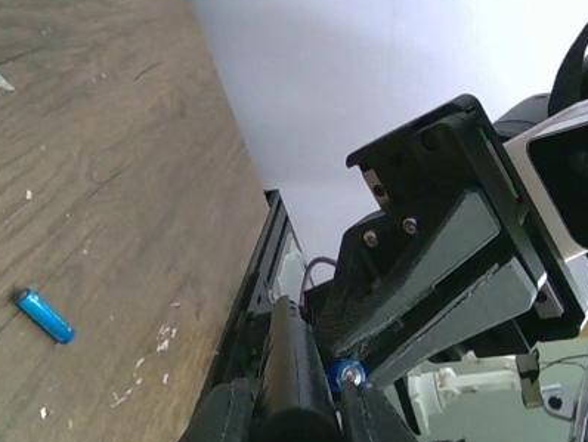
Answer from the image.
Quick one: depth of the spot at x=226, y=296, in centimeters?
Roughly 60.3 centimeters.
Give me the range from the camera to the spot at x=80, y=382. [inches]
The camera is 14.0 inches from the spot at x=80, y=382.
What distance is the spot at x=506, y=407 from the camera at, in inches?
Estimated at 133.3 inches.
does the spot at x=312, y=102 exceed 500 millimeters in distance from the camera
yep
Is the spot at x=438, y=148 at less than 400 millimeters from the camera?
yep
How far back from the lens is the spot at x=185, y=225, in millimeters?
That's 552 millimeters.
